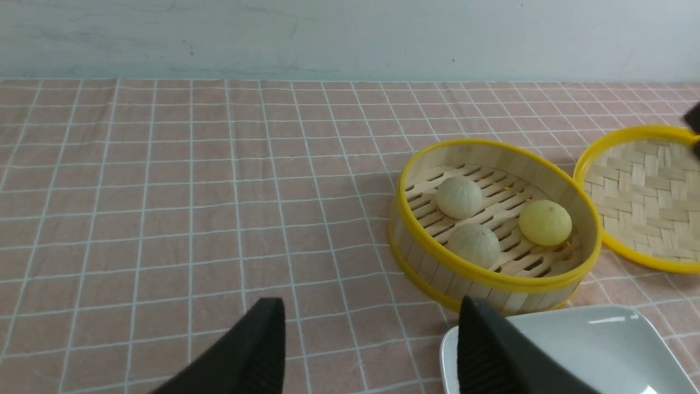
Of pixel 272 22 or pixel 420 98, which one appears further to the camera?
pixel 420 98

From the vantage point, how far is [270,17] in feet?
2.314

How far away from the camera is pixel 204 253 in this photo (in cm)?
50.6

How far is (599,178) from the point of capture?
66.0cm

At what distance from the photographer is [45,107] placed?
2.064 ft

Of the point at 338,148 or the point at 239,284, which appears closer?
the point at 239,284

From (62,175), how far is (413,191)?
15.64 inches

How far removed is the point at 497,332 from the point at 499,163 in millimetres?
560

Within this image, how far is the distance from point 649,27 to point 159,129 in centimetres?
82.4

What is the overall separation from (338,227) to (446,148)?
169mm

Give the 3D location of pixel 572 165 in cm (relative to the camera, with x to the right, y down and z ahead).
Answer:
(31.7, -5.4, 71.6)

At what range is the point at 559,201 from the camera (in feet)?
1.967

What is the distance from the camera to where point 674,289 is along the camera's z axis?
22.54 inches

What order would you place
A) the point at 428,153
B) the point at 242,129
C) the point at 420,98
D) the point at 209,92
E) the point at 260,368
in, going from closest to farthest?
1. the point at 260,368
2. the point at 428,153
3. the point at 242,129
4. the point at 209,92
5. the point at 420,98

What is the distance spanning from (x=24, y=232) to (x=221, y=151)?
0.228 m

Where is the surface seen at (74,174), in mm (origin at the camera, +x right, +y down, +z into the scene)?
(-311, -32, 556)

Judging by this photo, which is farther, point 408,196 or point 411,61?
point 411,61

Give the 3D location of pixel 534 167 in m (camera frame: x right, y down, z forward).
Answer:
(0.225, -0.045, 0.614)

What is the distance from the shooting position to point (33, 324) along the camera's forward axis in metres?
0.424

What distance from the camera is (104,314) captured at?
1.449 ft

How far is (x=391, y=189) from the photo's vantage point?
24.43 inches

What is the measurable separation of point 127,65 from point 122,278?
371 millimetres

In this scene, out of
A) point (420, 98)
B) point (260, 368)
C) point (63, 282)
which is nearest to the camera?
point (260, 368)
